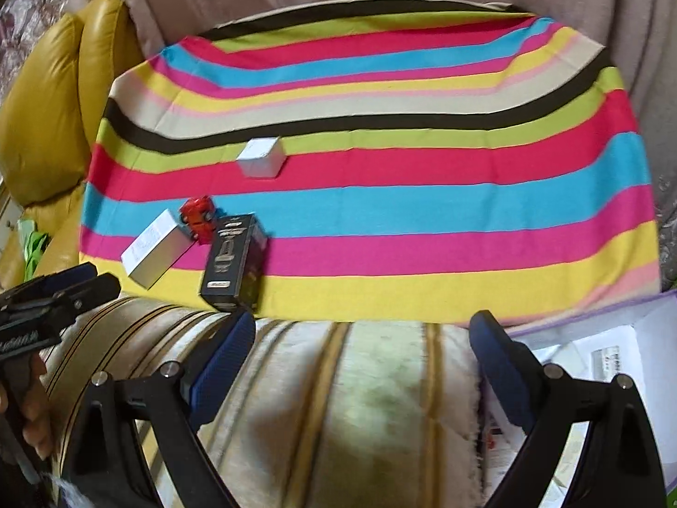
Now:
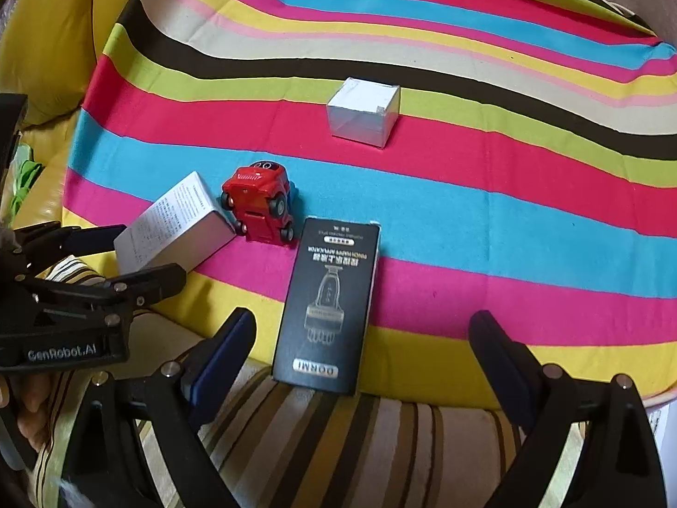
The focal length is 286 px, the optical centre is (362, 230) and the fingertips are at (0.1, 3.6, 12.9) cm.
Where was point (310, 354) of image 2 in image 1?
[216, 277]
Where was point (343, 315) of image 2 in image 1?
[233, 256]
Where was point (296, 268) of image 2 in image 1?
[213, 241]
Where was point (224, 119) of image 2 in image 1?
[184, 180]
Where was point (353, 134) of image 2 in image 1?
[256, 174]
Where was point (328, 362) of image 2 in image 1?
[225, 280]
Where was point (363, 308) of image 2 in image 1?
[242, 251]
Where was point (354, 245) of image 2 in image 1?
[241, 224]
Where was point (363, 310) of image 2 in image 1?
[242, 252]
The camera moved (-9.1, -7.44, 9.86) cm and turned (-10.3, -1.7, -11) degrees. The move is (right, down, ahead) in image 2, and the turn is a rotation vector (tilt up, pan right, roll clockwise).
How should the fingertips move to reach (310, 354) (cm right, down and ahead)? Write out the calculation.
In image 1: (216, 277)
Lens distortion: significant, but it mostly cancels in the depth
Without the rotation = (216, 277) rotated by (10.3, 1.7, 11) degrees = (226, 198)
Shift in y = 198 − 354 = -156 px
Pixels from centre = 198 − 230 = -32 px
Depth = (focal length × move down − pixels from centre × move ahead) ÷ shift = (286 × (-7.44) − (-32) × 9.86) ÷ (-156) = (-2127.84 − (-315.52)) ÷ (-156) = -1812.32 ÷ (-156) = 11.6 cm
Right of the camera ≈ -2.3 cm
Down from the camera ≈ 5.4 cm
Offset = (right, down, depth) − fingertips = (-2.3, 5.4, 11.6) − (0.1, 3.6, 12.9) = (-2.4, 1.8, -1.3) cm
Would closing now pinch that exact spot? maybe
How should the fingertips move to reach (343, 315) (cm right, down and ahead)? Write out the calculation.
In image 1: (233, 256)
Lens distortion: small
Without the rotation = (233, 256) rotated by (10.3, 1.7, 11) degrees = (244, 181)
Shift in y = 181 − 315 = -134 px
Pixels from centre = 181 − 230 = -49 px
Depth = (focal length × move down − pixels from centre × move ahead) ÷ shift = (286 × (-7.44) − (-49) × 9.86) ÷ (-134) = (-2127.84 − (-483.14)) ÷ (-134) = -1644.7 ÷ (-134) = 12.3 cm
Right of the camera ≈ -0.9 cm
Down from the camera ≈ 3.8 cm
Offset = (right, down, depth) − fingertips = (-0.9, 3.8, 12.3) − (0.1, 3.6, 12.9) = (-1.0, 0.2, -0.6) cm
Would closing now pinch that exact spot? yes
